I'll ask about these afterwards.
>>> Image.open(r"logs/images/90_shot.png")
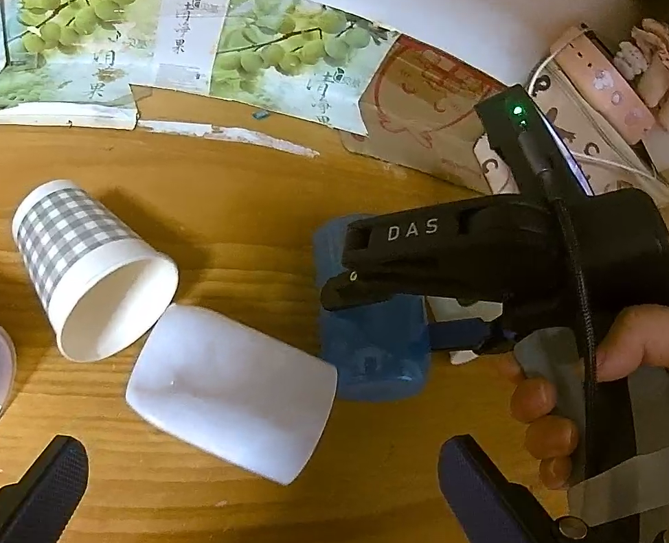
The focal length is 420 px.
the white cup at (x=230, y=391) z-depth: 17.2 cm.
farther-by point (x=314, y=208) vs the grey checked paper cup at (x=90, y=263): 16.5 cm.
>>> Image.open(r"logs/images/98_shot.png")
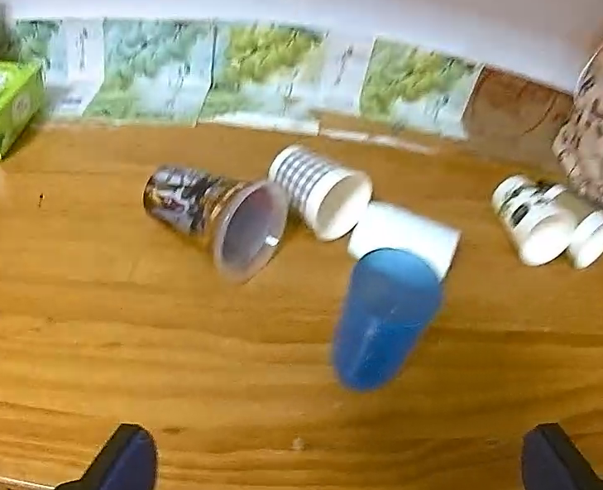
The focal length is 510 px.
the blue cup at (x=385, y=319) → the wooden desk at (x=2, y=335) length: 30.4 cm.
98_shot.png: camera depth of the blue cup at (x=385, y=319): 31.0 cm.
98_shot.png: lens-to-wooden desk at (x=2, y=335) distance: 36.3 cm.
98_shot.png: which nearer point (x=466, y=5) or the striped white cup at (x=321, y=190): The striped white cup at (x=321, y=190).
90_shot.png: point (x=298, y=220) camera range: 31.1 cm.
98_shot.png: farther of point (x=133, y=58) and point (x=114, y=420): Point (x=133, y=58).
